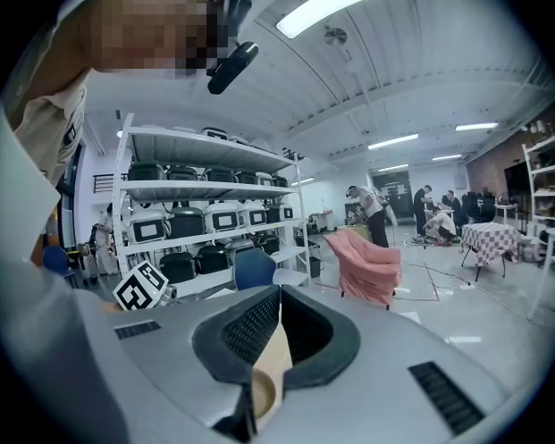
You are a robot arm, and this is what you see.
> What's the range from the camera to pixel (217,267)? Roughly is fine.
Approx. 1.2 metres.
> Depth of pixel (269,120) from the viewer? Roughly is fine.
Approx. 2.1 metres.
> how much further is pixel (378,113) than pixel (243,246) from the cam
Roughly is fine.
Approx. 0.3 metres.
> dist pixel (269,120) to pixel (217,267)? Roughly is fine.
Approx. 2.6 metres.
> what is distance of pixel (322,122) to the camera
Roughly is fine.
Approx. 2.0 metres.
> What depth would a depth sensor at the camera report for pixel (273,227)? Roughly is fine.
Approx. 1.5 metres.
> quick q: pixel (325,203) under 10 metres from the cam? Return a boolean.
True
